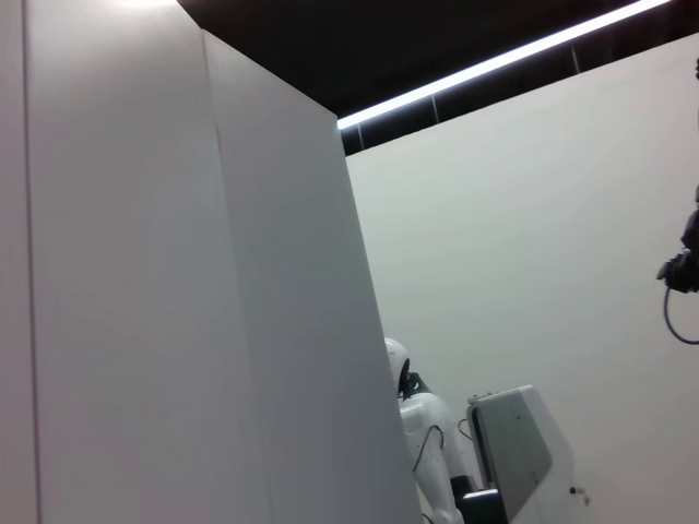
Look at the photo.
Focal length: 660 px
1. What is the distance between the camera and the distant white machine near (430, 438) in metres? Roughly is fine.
About 2.1 metres.
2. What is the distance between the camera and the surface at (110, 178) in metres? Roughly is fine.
About 0.8 metres.
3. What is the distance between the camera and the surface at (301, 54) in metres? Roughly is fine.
About 4.8 metres.
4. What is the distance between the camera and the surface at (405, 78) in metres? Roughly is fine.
About 5.1 metres.
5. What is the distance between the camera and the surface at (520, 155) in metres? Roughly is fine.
About 3.3 metres.
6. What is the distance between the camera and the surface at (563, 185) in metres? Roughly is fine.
About 3.1 metres.
